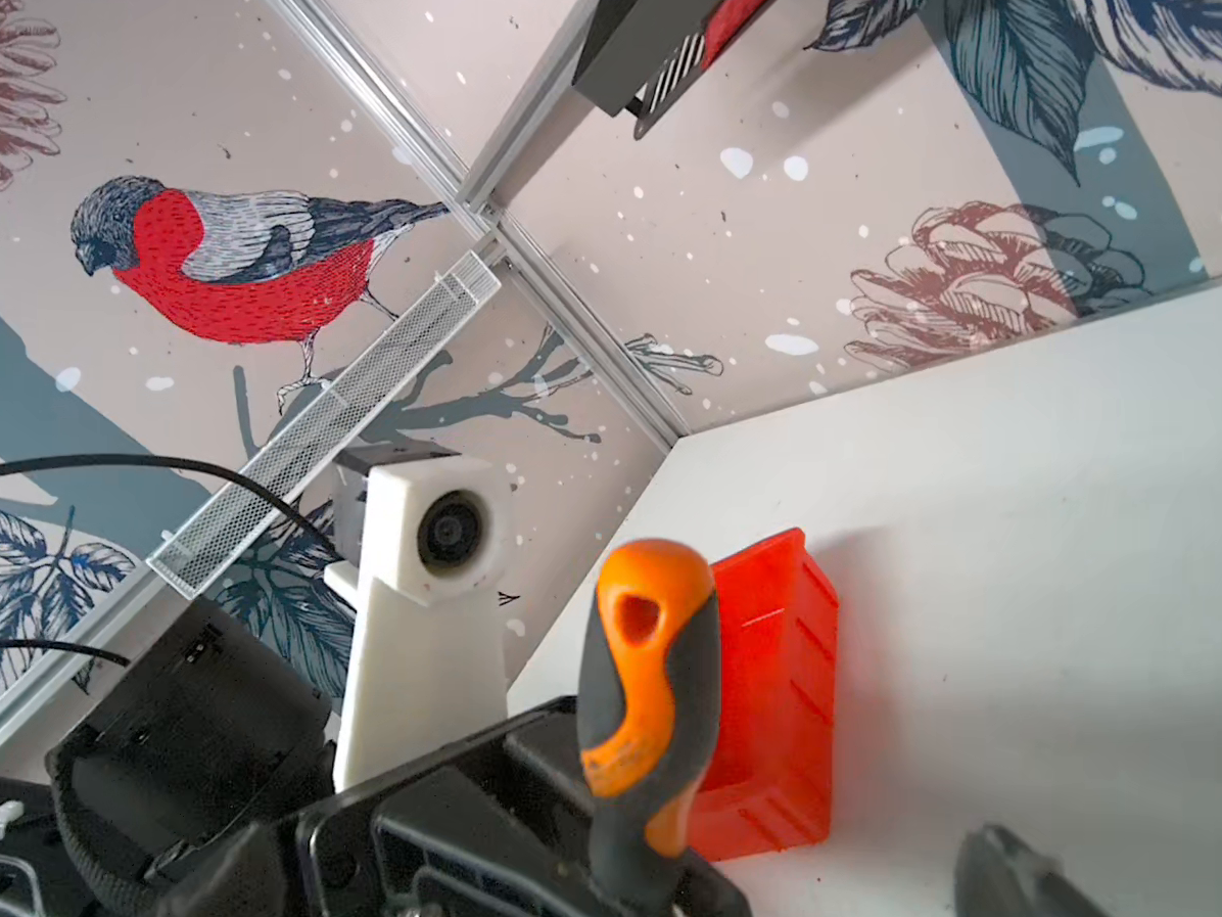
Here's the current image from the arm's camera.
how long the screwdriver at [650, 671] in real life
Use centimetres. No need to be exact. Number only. 7
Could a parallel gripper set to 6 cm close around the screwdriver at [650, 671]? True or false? True
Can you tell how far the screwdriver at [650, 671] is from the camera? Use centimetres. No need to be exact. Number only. 11
